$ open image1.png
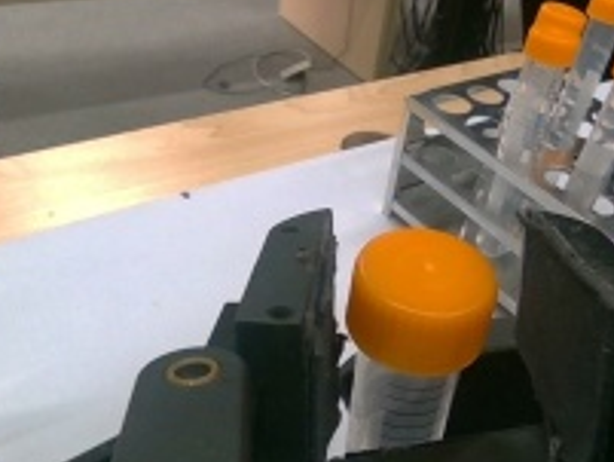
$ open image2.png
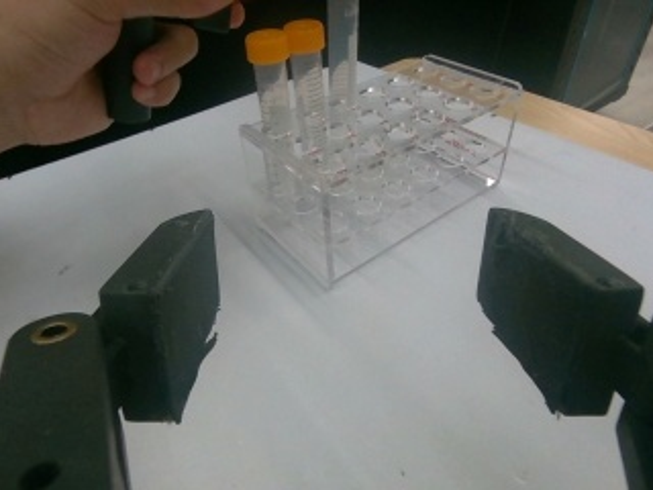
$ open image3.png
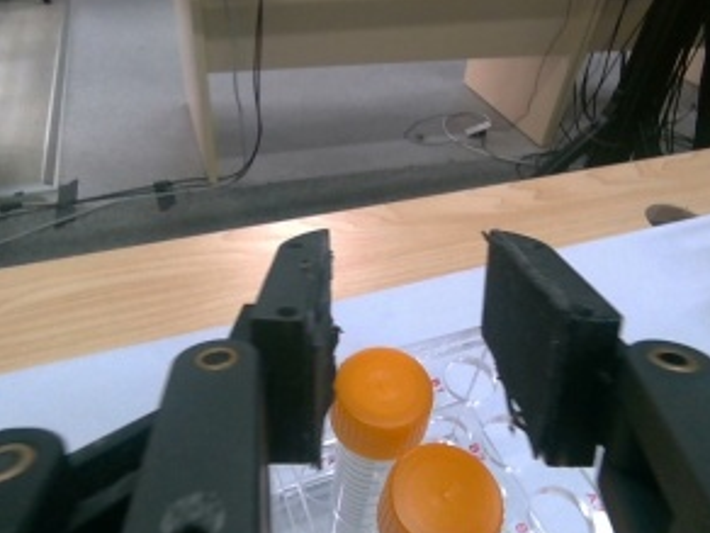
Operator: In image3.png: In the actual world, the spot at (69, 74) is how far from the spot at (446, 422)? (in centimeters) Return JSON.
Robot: {"answer_cm": 232.5}
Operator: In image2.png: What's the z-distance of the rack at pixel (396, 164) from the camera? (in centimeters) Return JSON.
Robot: {"answer_cm": 23.5}
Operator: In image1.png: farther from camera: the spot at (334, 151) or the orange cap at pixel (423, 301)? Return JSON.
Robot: {"answer": "spot at (334, 151)"}
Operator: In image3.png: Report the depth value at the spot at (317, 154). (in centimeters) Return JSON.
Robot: {"answer_cm": 172.5}
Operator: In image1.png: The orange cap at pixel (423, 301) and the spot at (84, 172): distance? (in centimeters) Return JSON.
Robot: {"answer_cm": 35.6}
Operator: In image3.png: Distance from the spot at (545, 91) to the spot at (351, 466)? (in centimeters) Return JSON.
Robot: {"answer_cm": 185.6}
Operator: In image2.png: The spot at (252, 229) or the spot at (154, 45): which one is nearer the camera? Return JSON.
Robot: {"answer": "spot at (154, 45)"}
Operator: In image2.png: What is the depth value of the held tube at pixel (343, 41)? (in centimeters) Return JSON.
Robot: {"answer_cm": 24.2}
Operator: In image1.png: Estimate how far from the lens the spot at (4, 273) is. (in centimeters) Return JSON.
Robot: {"answer_cm": 31.1}
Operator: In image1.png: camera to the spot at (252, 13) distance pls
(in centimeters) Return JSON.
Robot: {"answer_cm": 232.1}
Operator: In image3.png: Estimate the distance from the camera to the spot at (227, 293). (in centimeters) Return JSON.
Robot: {"answer_cm": 31.9}
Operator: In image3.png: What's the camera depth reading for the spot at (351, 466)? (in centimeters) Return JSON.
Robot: {"answer_cm": 11.0}
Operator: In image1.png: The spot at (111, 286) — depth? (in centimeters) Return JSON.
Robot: {"answer_cm": 31.1}
